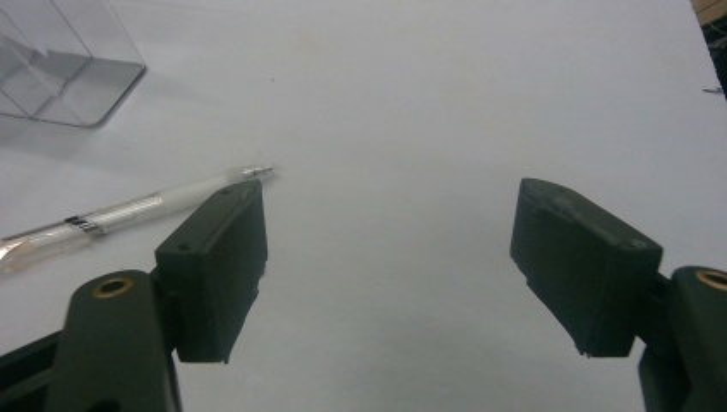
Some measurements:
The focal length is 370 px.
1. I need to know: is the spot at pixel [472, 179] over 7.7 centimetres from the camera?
yes
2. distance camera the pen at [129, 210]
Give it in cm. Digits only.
17.9
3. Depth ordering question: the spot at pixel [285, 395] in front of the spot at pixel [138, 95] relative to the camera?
yes
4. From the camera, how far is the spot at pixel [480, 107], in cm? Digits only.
21.2
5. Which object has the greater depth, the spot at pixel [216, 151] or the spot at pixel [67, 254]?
spot at pixel [216, 151]
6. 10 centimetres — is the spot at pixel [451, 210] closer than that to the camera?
no
